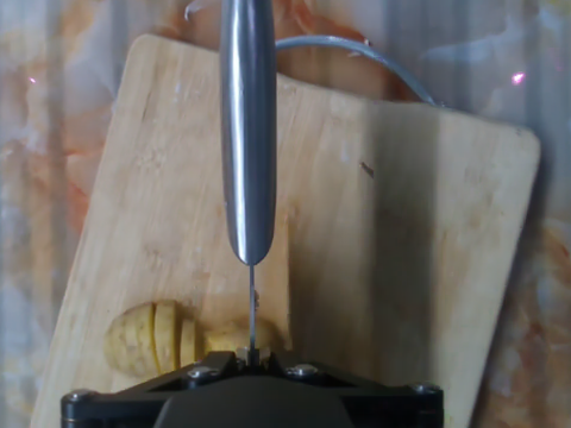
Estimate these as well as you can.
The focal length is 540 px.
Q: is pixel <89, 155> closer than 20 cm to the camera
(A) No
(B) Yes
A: (A) No
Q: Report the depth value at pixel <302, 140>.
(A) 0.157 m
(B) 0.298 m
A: (B) 0.298 m
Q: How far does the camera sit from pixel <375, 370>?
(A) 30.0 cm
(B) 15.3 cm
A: (A) 30.0 cm
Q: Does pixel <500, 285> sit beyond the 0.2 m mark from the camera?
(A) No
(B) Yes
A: (B) Yes
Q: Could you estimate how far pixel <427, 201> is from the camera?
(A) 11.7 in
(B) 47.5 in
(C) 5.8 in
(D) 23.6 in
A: (A) 11.7 in
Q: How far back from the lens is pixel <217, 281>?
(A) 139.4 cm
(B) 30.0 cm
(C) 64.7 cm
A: (B) 30.0 cm
